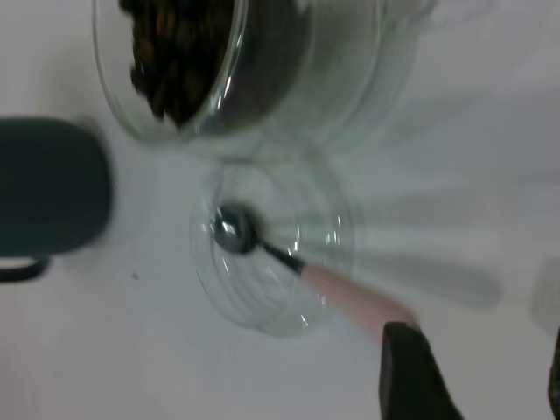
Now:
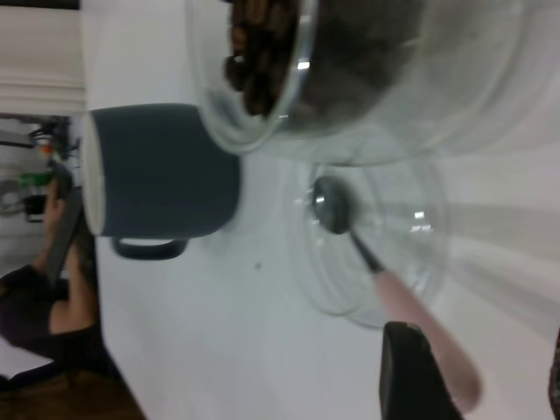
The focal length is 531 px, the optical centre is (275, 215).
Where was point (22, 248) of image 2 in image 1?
out of view
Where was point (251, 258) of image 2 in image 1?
[127, 269]
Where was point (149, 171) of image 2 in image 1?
[19, 185]
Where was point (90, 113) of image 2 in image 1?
out of view
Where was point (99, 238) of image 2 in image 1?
out of view
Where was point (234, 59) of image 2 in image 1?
[143, 72]
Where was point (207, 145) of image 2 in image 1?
[79, 159]
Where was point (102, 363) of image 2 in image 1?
out of view
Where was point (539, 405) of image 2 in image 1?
hidden
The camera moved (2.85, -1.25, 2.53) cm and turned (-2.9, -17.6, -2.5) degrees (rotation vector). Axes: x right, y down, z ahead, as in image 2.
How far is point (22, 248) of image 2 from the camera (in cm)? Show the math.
Same point in image 1: out of view, so can't triangulate
Estimated depth ≈ 298.5 cm
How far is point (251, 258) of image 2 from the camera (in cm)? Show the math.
Same point in image 1: (127, 269)
Lens distortion: small
Without the rotation = (127, 269) rotated by (2.9, 17.6, 2.5) degrees = (292, 238)
Shift in x = 292 − 251 = 41 px
Pixels from centre = 292 − 275 = 17 px
Depth = (focal length × move right − pixels from centre × move ahead) ÷ shift = (531 × 2.85 − 17 × 2.53) ÷ 41 = (1513.35 − 43.01) ÷ 41 = 1470.34 ÷ 41 = 35.9 cm
